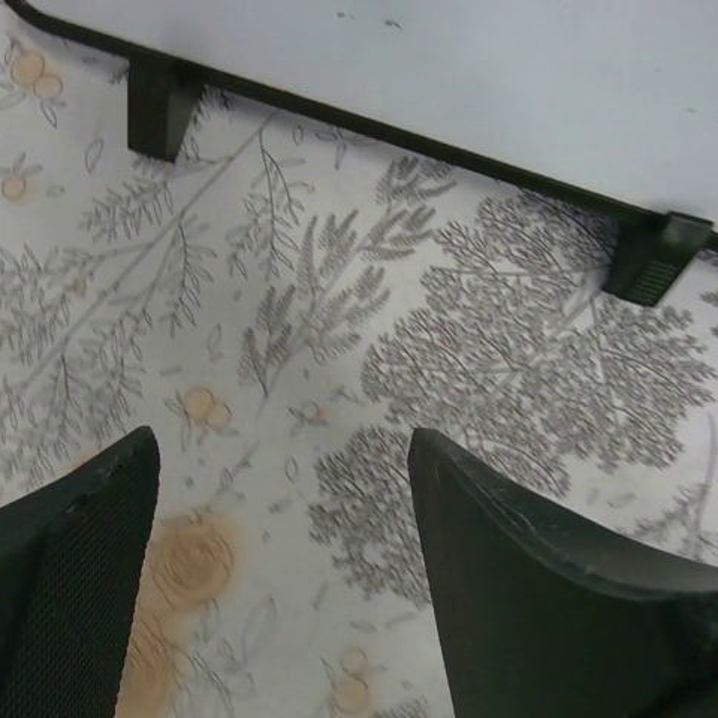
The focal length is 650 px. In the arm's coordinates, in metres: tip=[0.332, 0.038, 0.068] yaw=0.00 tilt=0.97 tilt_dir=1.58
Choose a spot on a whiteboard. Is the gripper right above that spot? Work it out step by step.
Whiteboard: pixel (548, 75)
Where the gripper would land: (290, 440)
Offset right in the image ≈ 0.067 m
Offset up in the image ≈ 0.095 m
Image right, in the arm's axes = (cos(yaw), sin(yaw)) = (cos(0.00), sin(0.00)) = (1.000, 0.000)
Image up, in the arm's axes = (-sin(yaw), cos(yaw)) = (0.000, 1.000)
Move = offset right × image right + offset up × image up = 0.067 × (1.000, 0.000) + 0.095 × (0.000, 1.000) = (0.067, 0.095) m
Target = tip + move = (0.332, 0.038) + (0.067, 0.095) = (0.399, 0.133) m
Length of the move = √(0.067² + 0.095²) = 0.116 m
Lined up (within 0.02 m)? 0.116 ≥ 0.02, so no
